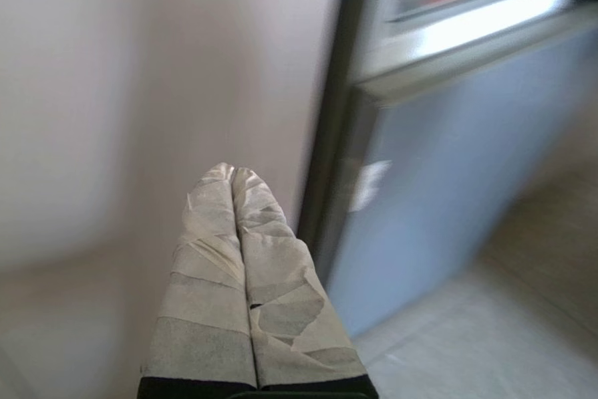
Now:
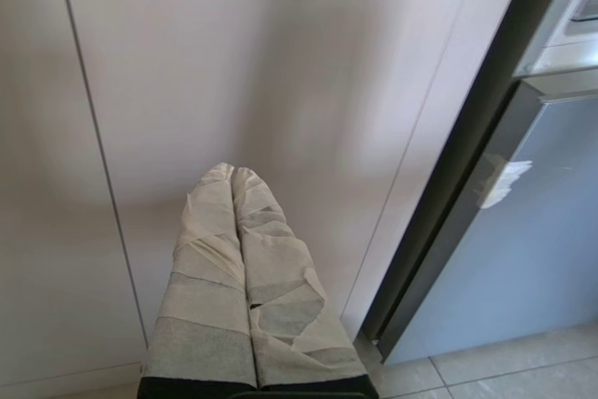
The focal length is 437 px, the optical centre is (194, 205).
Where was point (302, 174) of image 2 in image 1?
[167, 221]
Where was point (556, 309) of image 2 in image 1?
[433, 270]
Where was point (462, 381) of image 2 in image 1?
[373, 358]
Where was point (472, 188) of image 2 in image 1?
[341, 192]
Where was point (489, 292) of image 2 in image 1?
[376, 277]
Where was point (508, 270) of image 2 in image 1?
[387, 254]
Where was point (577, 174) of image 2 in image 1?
[424, 160]
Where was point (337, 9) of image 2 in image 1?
[152, 49]
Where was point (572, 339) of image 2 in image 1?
[450, 289]
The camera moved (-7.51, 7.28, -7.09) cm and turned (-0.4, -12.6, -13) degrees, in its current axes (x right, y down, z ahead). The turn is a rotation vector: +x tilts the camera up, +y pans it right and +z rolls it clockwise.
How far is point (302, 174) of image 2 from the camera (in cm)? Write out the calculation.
Same point in image 1: (167, 221)
Lens distortion: small
With the camera's turn undone = (167, 221) rotated by (0.4, 12.6, 13) degrees = (260, 223)
Disparity in y = 223 − 174 = 49 px
Pixels from centre = 223 − 205 = 18 px
Depth = (focal length × move down − pixels from centre × move ahead) / disparity = (437 × 7.28 − 18 × (-7.09)) / 49 = (3181.36 − (-127.62)) / 49 = 3308.98 / 49 = 67.5 cm
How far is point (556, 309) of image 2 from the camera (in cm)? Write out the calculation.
Same point in image 1: (433, 270)
Lens distortion: small
With the camera's turn undone = (433, 270) rotated by (0.4, 12.6, 13) degrees = (550, 349)
Disparity in y = 349 − 309 = 40 px
Pixels from centre = 349 − 205 = 144 px
Depth = (focal length × move down − pixels from centre × move ahead) / disparity = (437 × 7.28 − 144 × (-7.09)) / 40 = (3181.36 − (-1020.96)) / 40 = 4202.32 / 40 = 105.1 cm
